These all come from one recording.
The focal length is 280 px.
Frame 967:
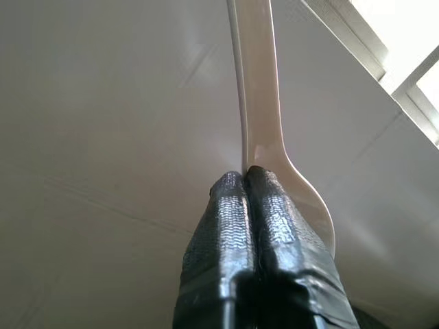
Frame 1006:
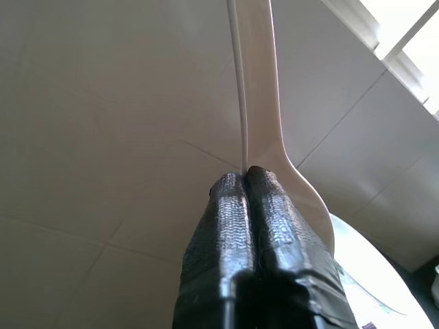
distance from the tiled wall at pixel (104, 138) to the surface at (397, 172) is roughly 50.5 cm
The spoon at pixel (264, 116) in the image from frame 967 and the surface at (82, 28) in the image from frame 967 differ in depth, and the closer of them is the spoon at pixel (264, 116) in the image from frame 967.
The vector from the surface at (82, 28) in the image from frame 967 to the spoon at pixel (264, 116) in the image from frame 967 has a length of 15.7 cm.
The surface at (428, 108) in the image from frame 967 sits 40.7 cm from the camera.
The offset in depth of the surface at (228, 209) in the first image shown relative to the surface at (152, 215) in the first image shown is -22.2 cm.
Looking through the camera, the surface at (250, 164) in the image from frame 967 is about 11.5 cm away.
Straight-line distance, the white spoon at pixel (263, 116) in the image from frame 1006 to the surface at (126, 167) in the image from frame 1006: 32.3 cm.
